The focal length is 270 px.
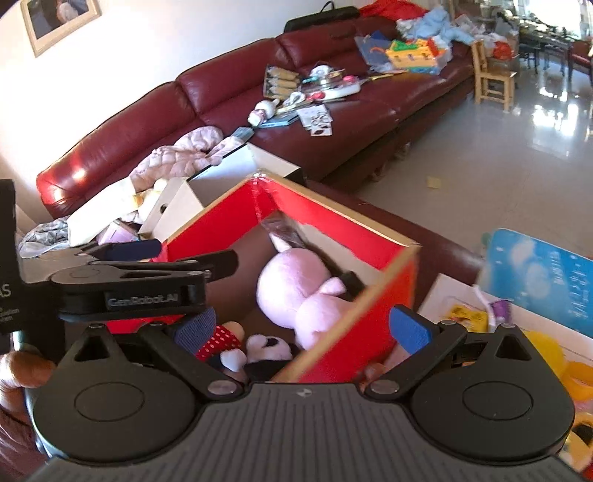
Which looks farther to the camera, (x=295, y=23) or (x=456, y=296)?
(x=295, y=23)

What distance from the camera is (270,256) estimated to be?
1.569 feet

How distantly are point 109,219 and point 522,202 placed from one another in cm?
177.6

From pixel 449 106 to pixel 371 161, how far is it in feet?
3.125

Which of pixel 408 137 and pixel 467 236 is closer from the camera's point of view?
pixel 467 236

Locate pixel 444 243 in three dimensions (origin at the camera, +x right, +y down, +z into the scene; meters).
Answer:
(0.300, 0.007, 0.546)

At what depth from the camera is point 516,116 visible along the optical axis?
163.0 cm

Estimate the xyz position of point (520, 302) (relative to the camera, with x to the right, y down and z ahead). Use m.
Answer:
(0.369, 0.106, 0.361)

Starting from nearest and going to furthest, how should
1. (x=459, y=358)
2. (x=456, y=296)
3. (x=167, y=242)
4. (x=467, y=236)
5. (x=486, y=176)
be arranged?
(x=459, y=358)
(x=167, y=242)
(x=456, y=296)
(x=467, y=236)
(x=486, y=176)

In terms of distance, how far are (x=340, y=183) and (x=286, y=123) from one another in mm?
373

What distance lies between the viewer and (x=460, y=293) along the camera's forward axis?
406 mm

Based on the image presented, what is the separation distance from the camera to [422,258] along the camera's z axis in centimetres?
52.0

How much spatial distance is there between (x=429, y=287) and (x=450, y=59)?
196.8cm

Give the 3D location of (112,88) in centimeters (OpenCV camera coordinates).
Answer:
(-102.4, -81.0, 105.0)

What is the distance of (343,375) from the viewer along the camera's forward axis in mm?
279

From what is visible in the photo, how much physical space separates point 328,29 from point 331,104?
816 mm

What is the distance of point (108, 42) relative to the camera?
90.0 cm

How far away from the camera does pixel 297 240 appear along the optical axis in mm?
461

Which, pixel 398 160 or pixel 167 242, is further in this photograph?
pixel 398 160

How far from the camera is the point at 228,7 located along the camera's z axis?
3.973 ft

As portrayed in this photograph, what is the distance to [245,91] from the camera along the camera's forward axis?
1.356 meters

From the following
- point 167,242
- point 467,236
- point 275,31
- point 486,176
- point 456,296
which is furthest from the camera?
point 275,31

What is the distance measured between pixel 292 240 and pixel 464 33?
2.509 m
